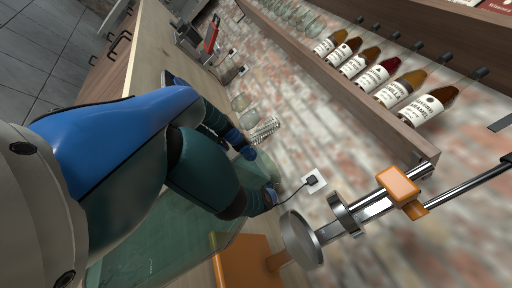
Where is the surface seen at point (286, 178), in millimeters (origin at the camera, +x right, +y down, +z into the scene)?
(141, 160, 877)

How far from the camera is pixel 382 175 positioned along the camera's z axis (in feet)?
1.099

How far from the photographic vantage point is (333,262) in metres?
0.652

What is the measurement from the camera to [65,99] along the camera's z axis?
1382mm

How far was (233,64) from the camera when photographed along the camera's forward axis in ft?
5.076

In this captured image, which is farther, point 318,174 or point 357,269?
point 318,174

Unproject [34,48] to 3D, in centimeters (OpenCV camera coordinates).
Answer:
(-168.5, -72.6, 144.3)

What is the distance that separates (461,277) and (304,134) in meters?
0.647

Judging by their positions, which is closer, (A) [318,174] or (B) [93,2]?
(A) [318,174]

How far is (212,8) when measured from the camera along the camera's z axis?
7.753 ft

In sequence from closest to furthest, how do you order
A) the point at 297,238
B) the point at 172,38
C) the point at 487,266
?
the point at 297,238, the point at 487,266, the point at 172,38

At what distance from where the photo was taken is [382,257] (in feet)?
1.922

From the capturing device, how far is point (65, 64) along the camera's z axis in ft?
5.178

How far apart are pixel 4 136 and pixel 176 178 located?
0.158 ft

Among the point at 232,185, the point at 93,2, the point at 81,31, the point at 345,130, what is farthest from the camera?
the point at 93,2

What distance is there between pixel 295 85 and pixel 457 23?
2.079 feet

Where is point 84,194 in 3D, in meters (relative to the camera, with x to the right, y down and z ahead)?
(-0.043, 0.013, 0.047)

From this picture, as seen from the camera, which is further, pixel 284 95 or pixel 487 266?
pixel 284 95

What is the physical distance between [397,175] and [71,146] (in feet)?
1.316

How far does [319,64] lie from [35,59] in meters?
2.002

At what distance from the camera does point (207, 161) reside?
8.6 cm

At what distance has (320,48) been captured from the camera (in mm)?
870

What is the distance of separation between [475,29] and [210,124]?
785mm
